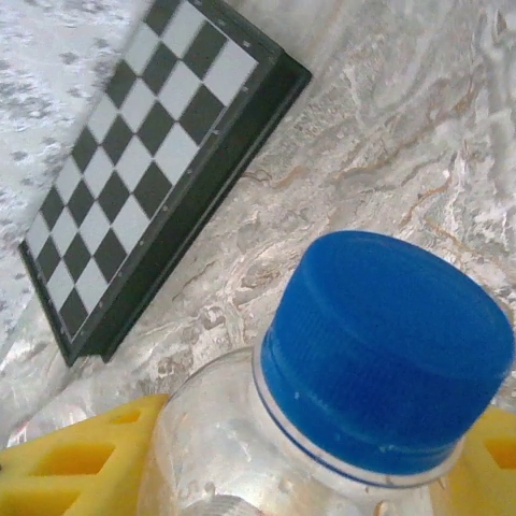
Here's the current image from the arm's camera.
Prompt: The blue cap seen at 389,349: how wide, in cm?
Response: 2.8

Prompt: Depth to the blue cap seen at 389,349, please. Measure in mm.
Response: 47

